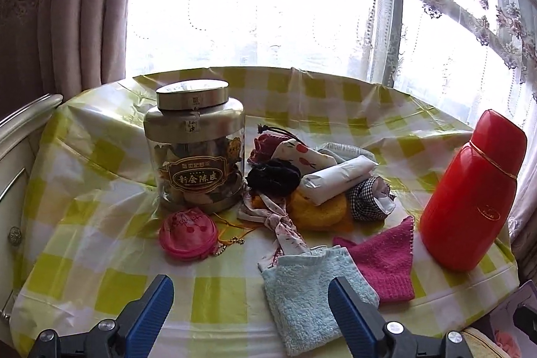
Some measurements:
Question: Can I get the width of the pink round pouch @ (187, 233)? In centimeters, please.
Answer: about 7.2 centimeters

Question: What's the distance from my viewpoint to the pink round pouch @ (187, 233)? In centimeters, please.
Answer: about 27.1 centimeters

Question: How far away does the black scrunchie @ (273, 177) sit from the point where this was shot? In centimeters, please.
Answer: about 32.3 centimeters

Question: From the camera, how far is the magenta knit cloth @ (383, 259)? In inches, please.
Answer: about 9.7 inches

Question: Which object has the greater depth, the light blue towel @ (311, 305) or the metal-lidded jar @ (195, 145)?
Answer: the metal-lidded jar

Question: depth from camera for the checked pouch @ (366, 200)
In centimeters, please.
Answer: about 28.8 centimeters

